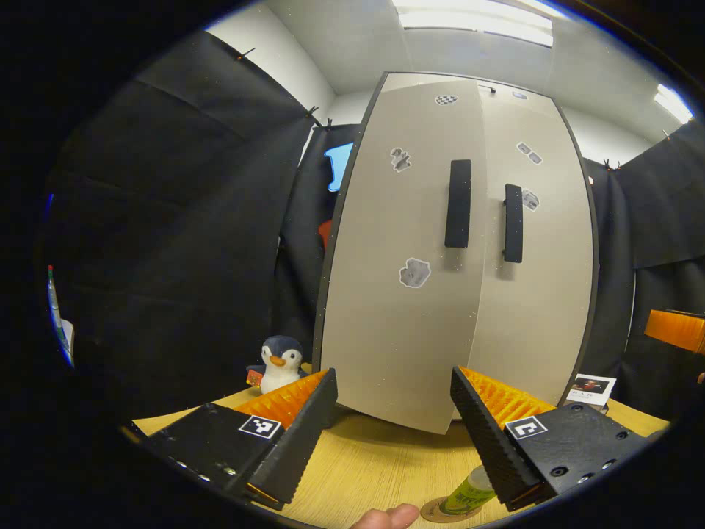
Could you estimate how far the spot at (290, 333) is from the camera? (in cm) A rough figure will do.
108
Between the spot at (269, 130) and the spot at (349, 215), which is at greater depth?
spot at (269, 130)
How far does the spot at (211, 245) lie from the point of view of this shot? (in cm) A rough figure will do.
70
Between the spot at (274, 234) and the spot at (460, 227), which is nearer the lens?
spot at (460, 227)
Guess how far the spot at (377, 170) is from the lens. (in cm) A rough figure will do.
38
Find the real distance, not the image one, between the spot at (460, 227) and the spot at (274, 234). (in cm) A rough figure will do.
89
The spot at (269, 130) to the spot at (349, 215), how far? (in cm) A rough figure will do.
76
